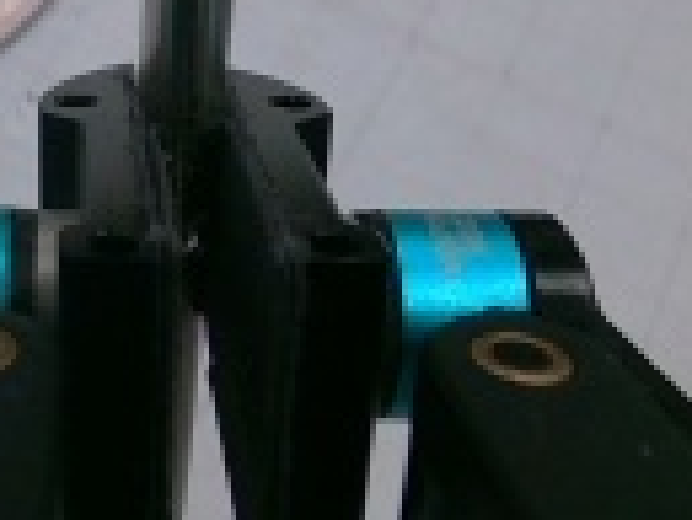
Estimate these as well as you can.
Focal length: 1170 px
Measure how far the spot at [517, 415] and the spot at [346, 147] are from each other. Use inches. Roughly is fine.
=> about 8 inches
Find the distance between the spot at [571, 431] and the camera. Use inches. Roughly is fine.
=> about 3 inches
Which one is deeper in the image, the spot at [201, 99] or the spot at [517, 415]?
=> the spot at [201, 99]
Report the depth value at the spot at [582, 56]. Use inches. Roughly is fine.
=> about 12 inches
Let me check the distance from the spot at [571, 431] to the spot at [201, 99]. Use inches. Roughly is fine.
=> about 2 inches
